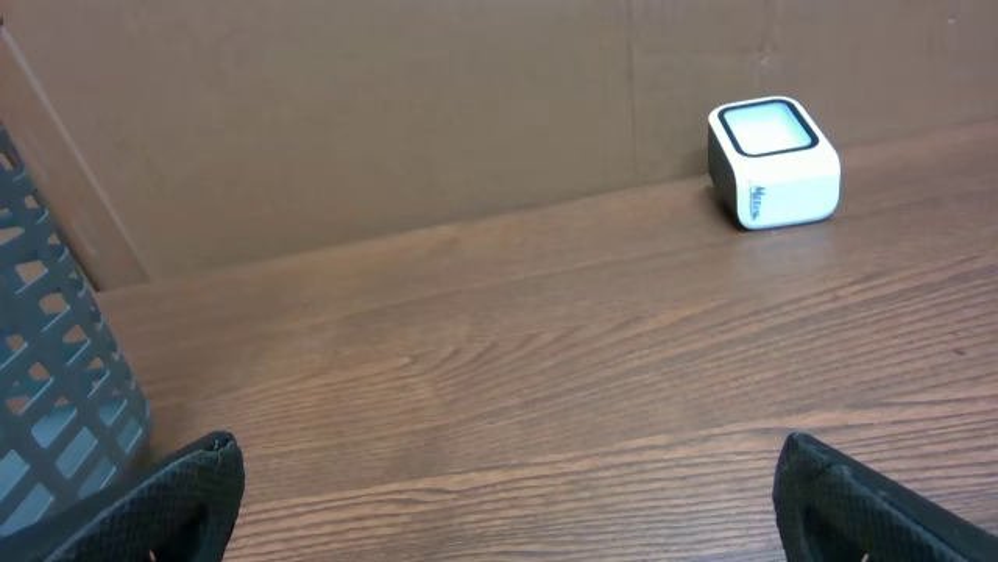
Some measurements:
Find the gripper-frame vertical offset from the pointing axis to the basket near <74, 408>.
down by 4.2 in
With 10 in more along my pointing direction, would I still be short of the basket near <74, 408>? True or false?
false
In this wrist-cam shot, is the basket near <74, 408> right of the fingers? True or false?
false
